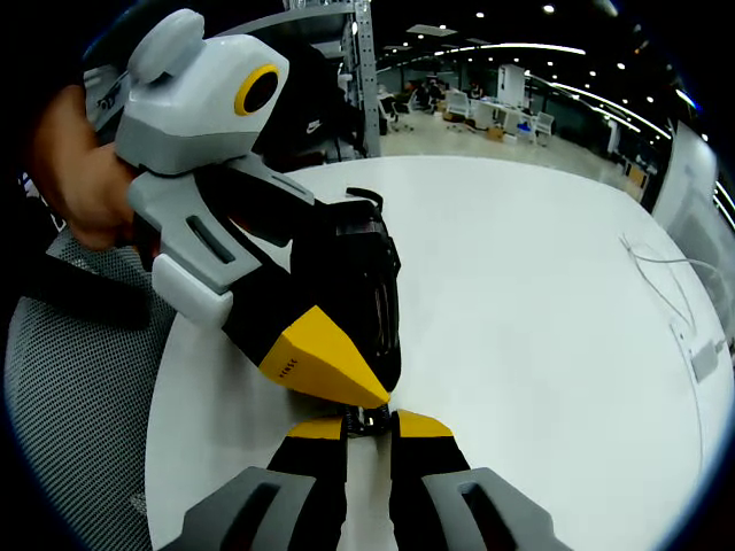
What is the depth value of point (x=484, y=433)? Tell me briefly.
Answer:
It's roughly 111mm from the lens.
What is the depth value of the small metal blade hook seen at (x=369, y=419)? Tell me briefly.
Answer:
It's roughly 114mm from the lens.
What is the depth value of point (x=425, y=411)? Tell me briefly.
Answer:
It's roughly 124mm from the lens.
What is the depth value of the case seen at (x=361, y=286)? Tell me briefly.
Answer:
It's roughly 101mm from the lens.
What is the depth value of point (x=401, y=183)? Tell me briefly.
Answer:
It's roughly 317mm from the lens.
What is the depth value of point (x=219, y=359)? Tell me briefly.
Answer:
It's roughly 154mm from the lens.
